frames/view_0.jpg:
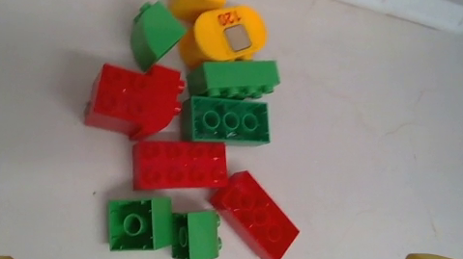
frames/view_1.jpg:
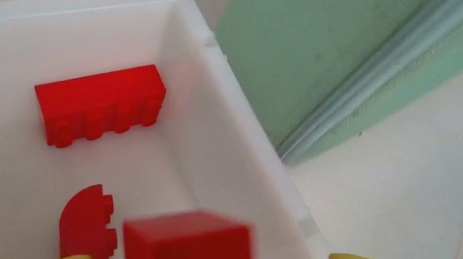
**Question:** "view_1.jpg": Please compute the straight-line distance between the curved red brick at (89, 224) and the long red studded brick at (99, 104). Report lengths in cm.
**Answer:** 6.2 centimetres

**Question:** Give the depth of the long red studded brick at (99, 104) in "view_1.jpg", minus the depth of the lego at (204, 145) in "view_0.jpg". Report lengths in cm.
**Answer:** -7.5 centimetres

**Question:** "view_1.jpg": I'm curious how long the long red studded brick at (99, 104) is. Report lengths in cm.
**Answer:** 6.3 centimetres

